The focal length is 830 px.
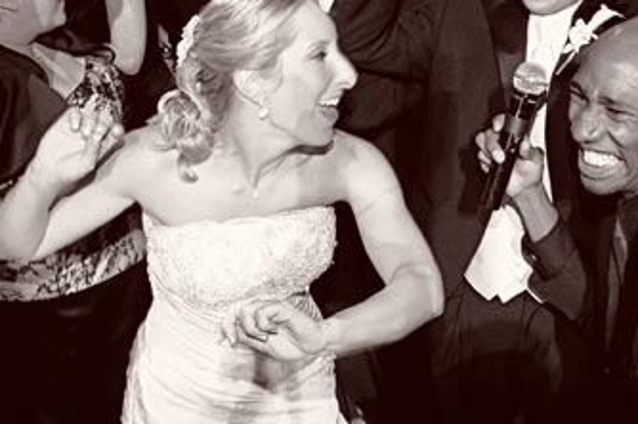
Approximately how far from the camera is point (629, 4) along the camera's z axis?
2019 mm

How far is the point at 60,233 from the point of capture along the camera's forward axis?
5.83 feet

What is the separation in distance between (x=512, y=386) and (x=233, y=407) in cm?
75

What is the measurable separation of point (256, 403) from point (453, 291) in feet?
1.90

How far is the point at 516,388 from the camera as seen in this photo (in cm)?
215

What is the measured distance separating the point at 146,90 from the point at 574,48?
118 cm

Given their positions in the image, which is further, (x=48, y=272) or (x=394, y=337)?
(x=48, y=272)

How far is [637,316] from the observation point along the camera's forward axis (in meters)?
1.56

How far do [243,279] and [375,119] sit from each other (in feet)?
2.59

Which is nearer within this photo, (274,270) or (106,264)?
(274,270)

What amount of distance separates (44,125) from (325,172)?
26.1 inches

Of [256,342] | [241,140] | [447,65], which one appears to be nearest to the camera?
[256,342]

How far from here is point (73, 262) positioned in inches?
80.7

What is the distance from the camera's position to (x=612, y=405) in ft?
6.51

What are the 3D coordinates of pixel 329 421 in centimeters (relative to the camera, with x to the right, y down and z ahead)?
(3, 43, 184)

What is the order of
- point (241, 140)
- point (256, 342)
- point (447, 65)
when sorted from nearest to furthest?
point (256, 342), point (241, 140), point (447, 65)

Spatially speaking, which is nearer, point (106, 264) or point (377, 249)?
point (377, 249)

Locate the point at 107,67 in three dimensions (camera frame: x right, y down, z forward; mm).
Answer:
(-537, -376, 2194)

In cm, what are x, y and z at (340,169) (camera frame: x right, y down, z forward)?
(5, -9, 175)

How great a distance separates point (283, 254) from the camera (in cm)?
174

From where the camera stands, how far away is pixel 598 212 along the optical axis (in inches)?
77.2

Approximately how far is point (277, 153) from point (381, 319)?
393 millimetres

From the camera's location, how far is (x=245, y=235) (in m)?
1.72
